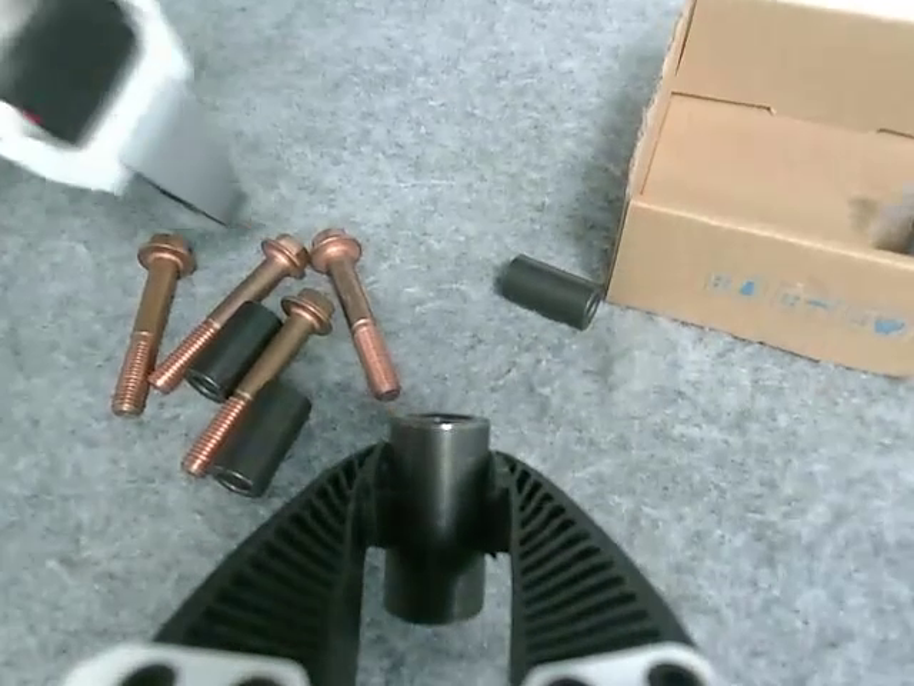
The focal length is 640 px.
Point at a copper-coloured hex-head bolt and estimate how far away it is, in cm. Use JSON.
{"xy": [283, 253], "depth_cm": 24.6}
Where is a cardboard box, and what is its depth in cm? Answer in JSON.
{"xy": [773, 157], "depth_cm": 29.7}
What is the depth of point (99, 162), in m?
0.145
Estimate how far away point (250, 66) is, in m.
0.344
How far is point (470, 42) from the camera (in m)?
0.359
